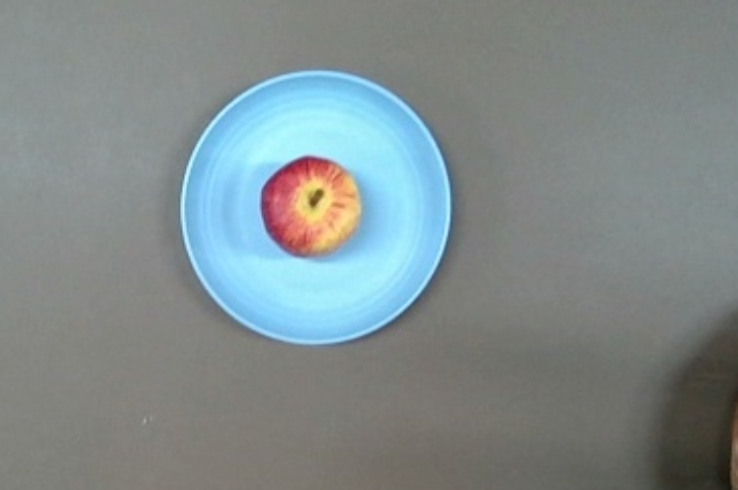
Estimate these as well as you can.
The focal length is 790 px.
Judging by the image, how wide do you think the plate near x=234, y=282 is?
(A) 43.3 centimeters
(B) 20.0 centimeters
(B)
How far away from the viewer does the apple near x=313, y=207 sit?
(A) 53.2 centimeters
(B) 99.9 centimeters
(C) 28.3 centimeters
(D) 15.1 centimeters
(A)
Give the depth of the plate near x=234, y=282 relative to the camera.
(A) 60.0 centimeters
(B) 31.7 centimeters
(A)
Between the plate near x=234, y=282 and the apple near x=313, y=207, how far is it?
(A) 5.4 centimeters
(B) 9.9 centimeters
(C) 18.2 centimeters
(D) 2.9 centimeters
(B)
